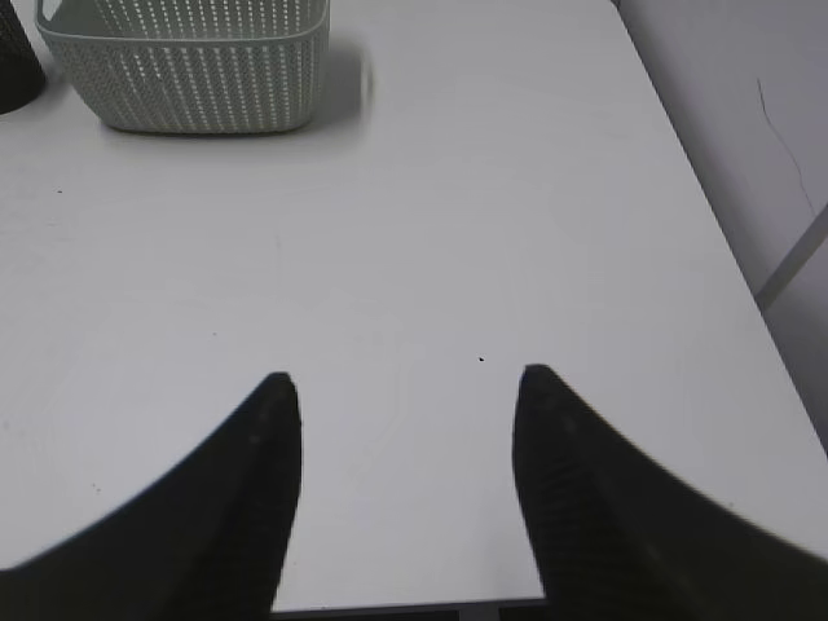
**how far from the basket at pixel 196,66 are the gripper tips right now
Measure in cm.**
Around 40 cm

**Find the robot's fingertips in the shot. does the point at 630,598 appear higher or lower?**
Lower

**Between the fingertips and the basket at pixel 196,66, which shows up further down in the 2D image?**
The fingertips

